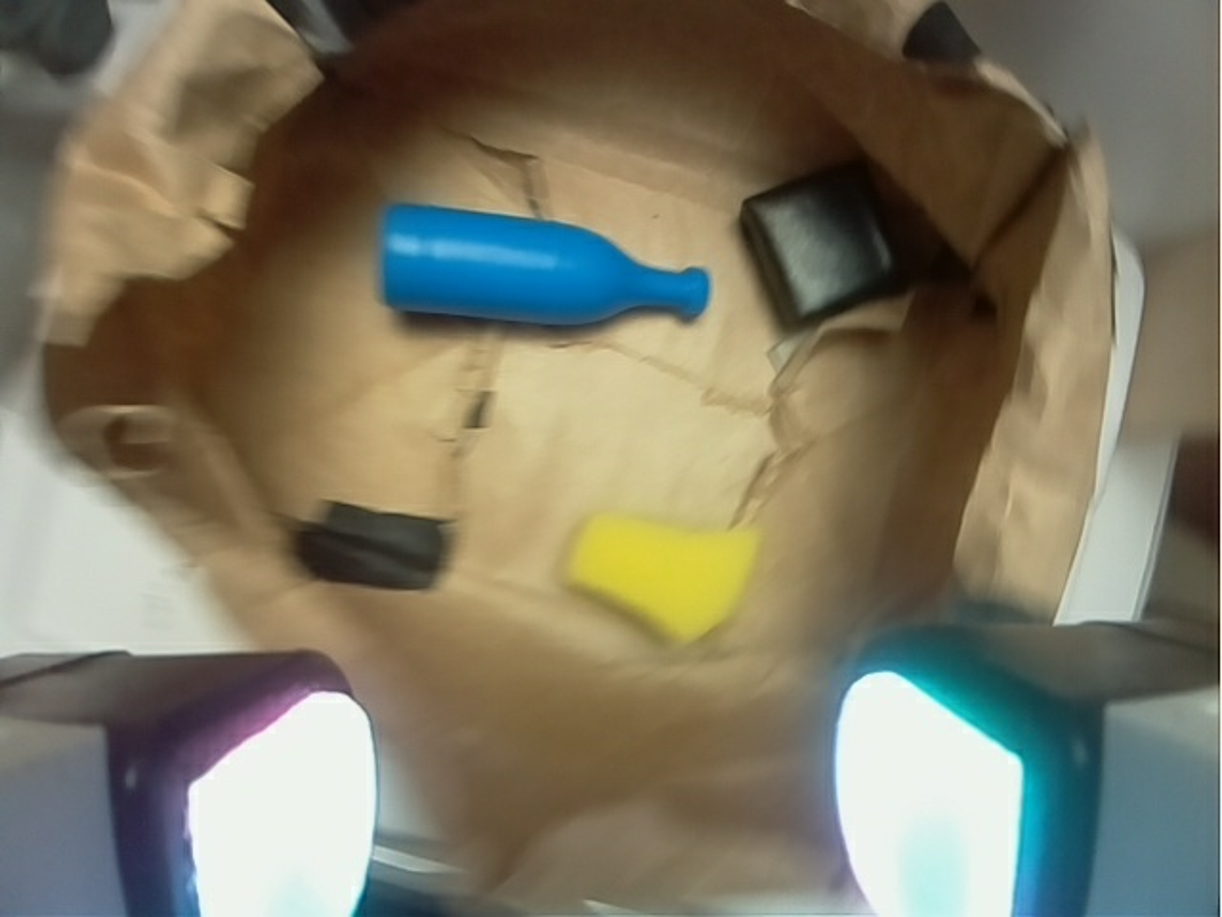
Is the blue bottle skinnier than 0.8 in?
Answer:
No
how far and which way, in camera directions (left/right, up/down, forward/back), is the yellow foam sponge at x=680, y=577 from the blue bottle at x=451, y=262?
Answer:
2.8 in right, then 3.8 in down, then 0.4 in forward
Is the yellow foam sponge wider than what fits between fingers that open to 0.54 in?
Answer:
Yes
